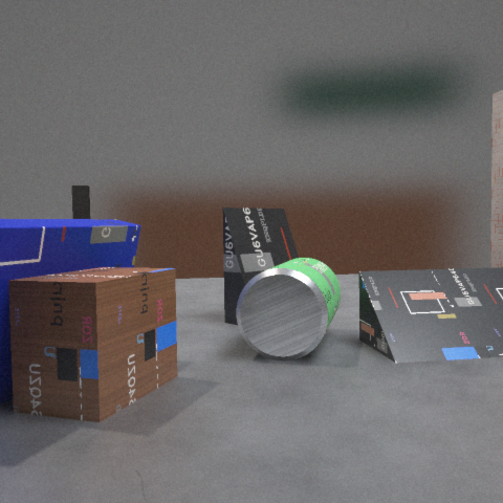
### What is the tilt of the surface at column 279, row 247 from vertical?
21°.

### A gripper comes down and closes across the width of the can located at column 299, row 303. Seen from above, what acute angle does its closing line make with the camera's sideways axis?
14°.

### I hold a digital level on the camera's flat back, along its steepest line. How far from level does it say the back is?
87°.

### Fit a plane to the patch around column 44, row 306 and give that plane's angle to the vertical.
0°.

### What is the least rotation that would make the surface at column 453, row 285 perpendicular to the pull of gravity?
37°.

